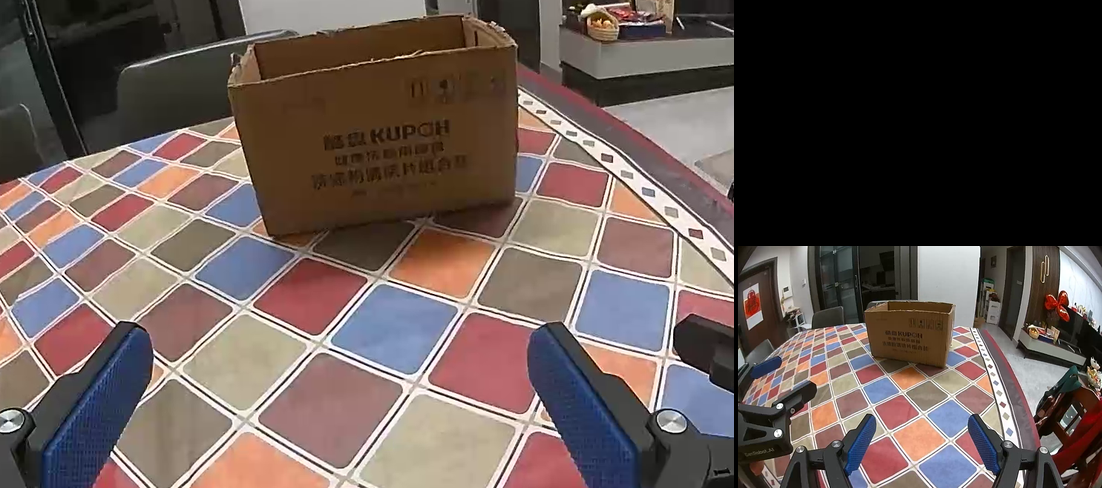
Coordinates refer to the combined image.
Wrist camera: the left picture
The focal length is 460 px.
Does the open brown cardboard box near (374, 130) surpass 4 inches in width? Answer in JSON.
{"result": true}

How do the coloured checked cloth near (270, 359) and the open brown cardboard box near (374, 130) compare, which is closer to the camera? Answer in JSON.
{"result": "coloured checked cloth"}

